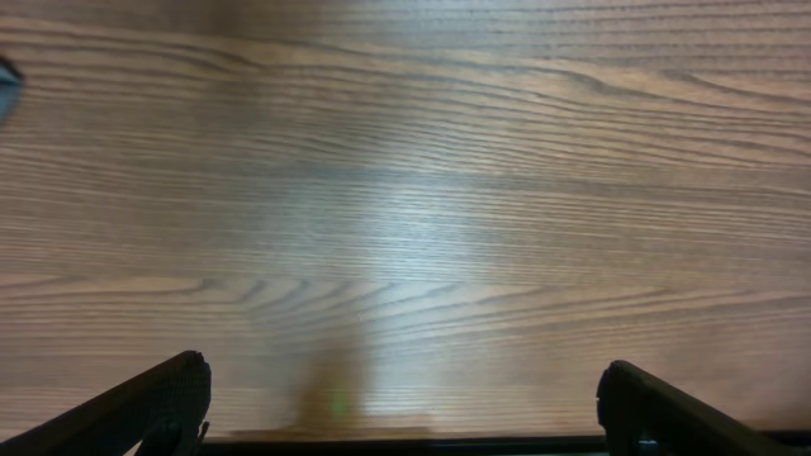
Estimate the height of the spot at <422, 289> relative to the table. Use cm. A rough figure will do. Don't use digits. Zero centimetres.
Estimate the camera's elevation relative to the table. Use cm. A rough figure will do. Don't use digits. Twenty-four centimetres.
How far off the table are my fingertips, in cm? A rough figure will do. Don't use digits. Eighteen centimetres.
